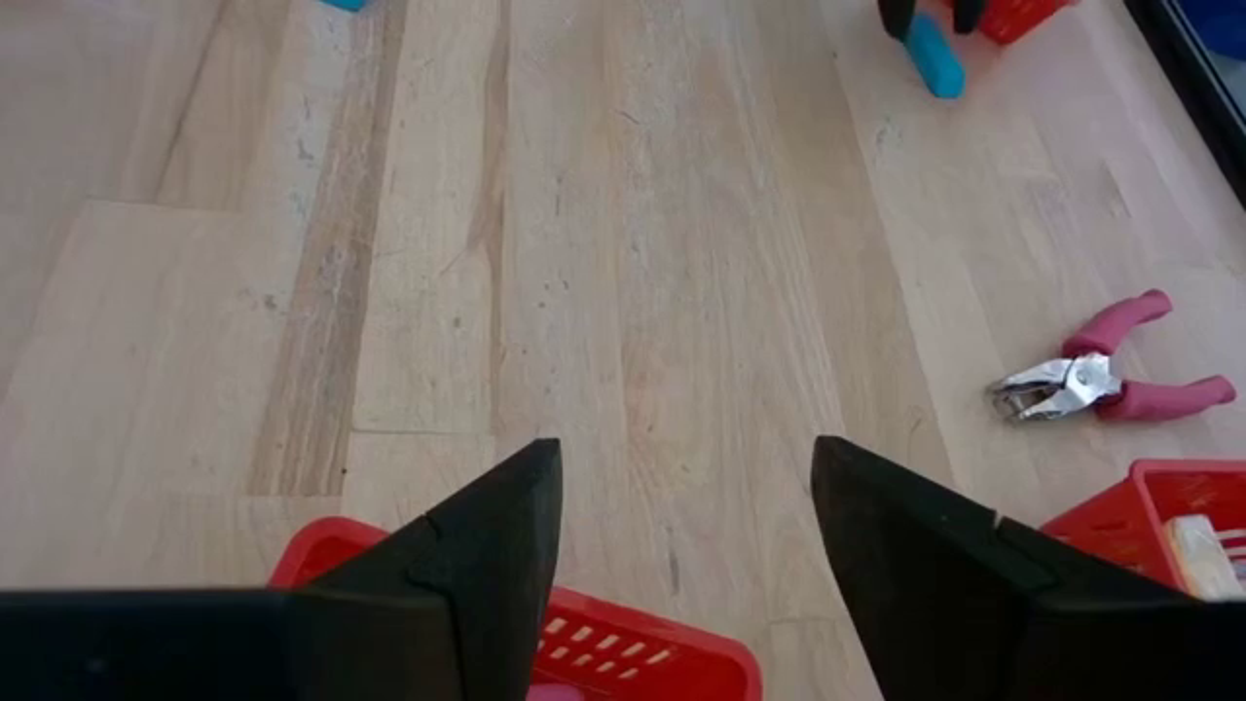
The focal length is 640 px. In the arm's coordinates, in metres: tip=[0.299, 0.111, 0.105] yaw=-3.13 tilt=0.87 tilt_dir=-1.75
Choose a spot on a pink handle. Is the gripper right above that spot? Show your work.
Pink handle: pixel (1097, 339)
Where the gripper would land: (579, 565)
Gap right in the picture ≈ 0.241 m
Gap up in the picture ≈ 0.112 m
Picture right, in the arm's axes = (cos(yaw), sin(yaw)) = (cos(-3.13), sin(-3.13)) = (-1.000, -0.012)
Picture up, in the arm's axes = (-sin(yaw), cos(yaw)) = (0.012, -1.000)
Move = gap right * picture right + gap up * picture up = 0.241 * (-1.000, -0.012) + 0.112 * (0.012, -1.000) = (-0.240, -0.115) m
Goal = tip + move = (0.299, 0.111) + (-0.240, -0.115) = (0.059, -0.004) m
Length of the move = sqrt((-0.240)^2 + (-0.115)^2) = 0.266 m
Lined up (within 0.02 m)? 0.266 >= 0.02, so no
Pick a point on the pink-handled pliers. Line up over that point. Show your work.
Pink-handled pliers: pixel (1071, 382)
Where the gripper would land: (579, 565)
Gap right in the picture ≈ 0.218 m
Gap up in the picture ≈ 0.087 m
Picture right, in the arm's axes = (cos(yaw), sin(yaw)) = (cos(-3.13), sin(-3.13)) = (-1.000, -0.012)
Picture up, in the arm's axes = (-sin(yaw), cos(yaw)) = (0.012, -1.000)
Move = gap right * picture right + gap up * picture up = 0.218 * (-1.000, -0.012) + 0.087 * (0.012, -1.000) = (-0.217, -0.090) m
Goal = tip + move = (0.299, 0.111) + (-0.217, -0.090) = (0.082, 0.021) m
Length of the move = sqrt((-0.217)^2 + (-0.090)^2) = 0.235 m
Lined up to begin with (within 0.02 m)? 0.235 >= 0.02, so no
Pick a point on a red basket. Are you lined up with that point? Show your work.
Red basket: pixel (616, 651)
Where the gripper would land: (579, 565)
Gap right in the picture ≈ 0.004 m
Gap up in the picture ≈ -0.026 m
Picture right, in the arm's axes = (cos(yaw), sin(yaw)) = (cos(-3.13), sin(-3.13)) = (-1.000, -0.012)
Picture up, in the arm's axes = (-sin(yaw), cos(yaw)) = (0.012, -1.000)
Move = gap right * picture right + gap up * picture up = 0.004 * (-1.000, -0.012) + (-0.026) * (0.012, -1.000) = (-0.004, 0.026) m
Goal = tip + move = (0.299, 0.111) + (-0.004, 0.026) = (0.295, 0.137) m
Length of the move = sqrt((-0.004)^2 + 0.026^2) = 0.026 m
Lined up (within 0.02 m)? 0.026 >= 0.02, so no
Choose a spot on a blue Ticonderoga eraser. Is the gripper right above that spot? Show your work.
Blue Ticonderoga eraser: pixel (941, 69)
Where the gripper would land: (579, 565)
Gap right in the picture ≈ 0.203 m
Gap up in the picture ≈ 0.291 m
Picture right, in the arm's axes = (cos(yaw), sin(yaw)) = (cos(-3.13), sin(-3.13)) = (-1.000, -0.012)
Picture up, in the arm's axes = (-sin(yaw), cos(yaw)) = (0.012, -1.000)
Move = gap right * picture right + gap up * picture up = 0.203 * (-1.000, -0.012) + 0.291 * (0.012, -1.000) = (-0.200, -0.293) m
Goal = tip + move = (0.299, 0.111) + (-0.200, -0.293) = (0.099, -0.182) m
Length of the move = sqrt((-0.200)^2 + (-0.293)^2) = 0.355 m
Lined up (within 0.02 m)? 0.355 >= 0.02, so no
